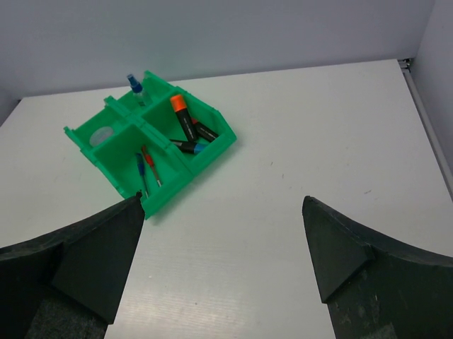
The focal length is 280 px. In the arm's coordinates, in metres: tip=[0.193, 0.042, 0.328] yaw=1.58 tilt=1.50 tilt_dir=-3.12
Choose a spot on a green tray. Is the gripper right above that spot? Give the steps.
Green tray: pixel (150, 126)
Spot straight below the gripper: (277, 306)
Gap right in the image ≈ -0.215 m
Gap up in the image ≈ 0.320 m
Image right, in the arm's axes = (cos(yaw), sin(yaw)) = (cos(1.58), sin(1.58)) = (-0.009, 1.000)
Image up, in the arm's axes = (-sin(yaw), cos(yaw)) = (-1.000, -0.009)
Move = gap right · image right + gap up · image up = -0.215 · (-0.009, 1.000) + 0.320 · (-1.000, -0.009) = (-0.318, -0.218) m
Target = tip + move = (0.193, 0.042) + (-0.318, -0.218) = (-0.125, -0.176) m
Length of the move = √((-0.318)² + (-0.218)²) = 0.386 m
Lined up (within 0.02 m)? 0.386 ≥ 0.02, so no
